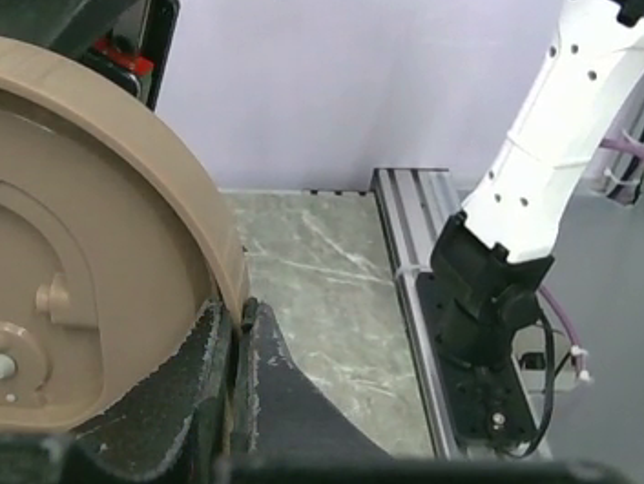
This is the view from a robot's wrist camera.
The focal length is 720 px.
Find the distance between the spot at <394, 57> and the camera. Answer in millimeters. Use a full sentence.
The camera is separated from the spot at <394, 57> by 792 mm.

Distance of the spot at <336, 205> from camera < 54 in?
yes

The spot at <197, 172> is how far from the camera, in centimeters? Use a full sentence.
Measured from the camera, the spot at <197, 172> is 13.9 cm away.

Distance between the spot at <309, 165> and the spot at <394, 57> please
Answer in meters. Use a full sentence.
The distance from the spot at <309, 165> to the spot at <394, 57> is 0.167 m.

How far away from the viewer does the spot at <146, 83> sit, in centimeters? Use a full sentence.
The estimated depth of the spot at <146, 83> from the camera is 22.2 cm.

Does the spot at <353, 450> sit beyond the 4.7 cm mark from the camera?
yes

